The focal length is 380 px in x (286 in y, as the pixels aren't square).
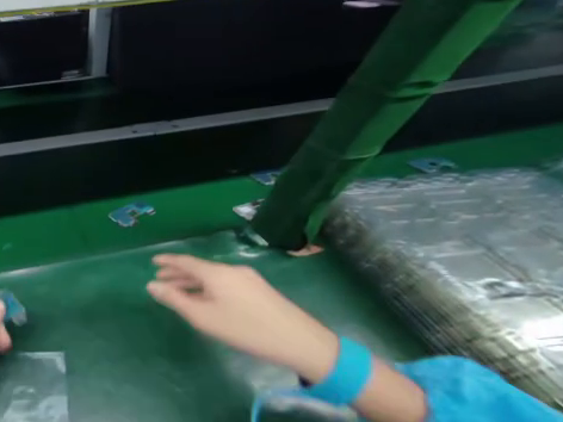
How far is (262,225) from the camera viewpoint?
0.587m

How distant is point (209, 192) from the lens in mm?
668

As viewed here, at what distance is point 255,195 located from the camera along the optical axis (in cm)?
69.2

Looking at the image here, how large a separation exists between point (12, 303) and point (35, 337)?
0.120m

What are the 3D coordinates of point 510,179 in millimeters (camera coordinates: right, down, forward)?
(274, -71, 788)

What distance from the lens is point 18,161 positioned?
0.848 m

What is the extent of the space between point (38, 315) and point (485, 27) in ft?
1.683

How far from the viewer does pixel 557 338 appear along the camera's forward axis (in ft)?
1.812

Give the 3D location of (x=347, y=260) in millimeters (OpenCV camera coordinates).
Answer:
(70, 79, 638)

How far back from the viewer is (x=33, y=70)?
2.432 feet

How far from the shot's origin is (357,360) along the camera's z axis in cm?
36.6

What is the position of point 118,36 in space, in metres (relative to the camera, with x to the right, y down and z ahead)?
(-0.296, -0.521, 0.797)

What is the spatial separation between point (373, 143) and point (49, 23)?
746 millimetres

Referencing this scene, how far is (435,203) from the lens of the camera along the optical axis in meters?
0.673

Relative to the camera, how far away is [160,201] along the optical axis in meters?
0.617
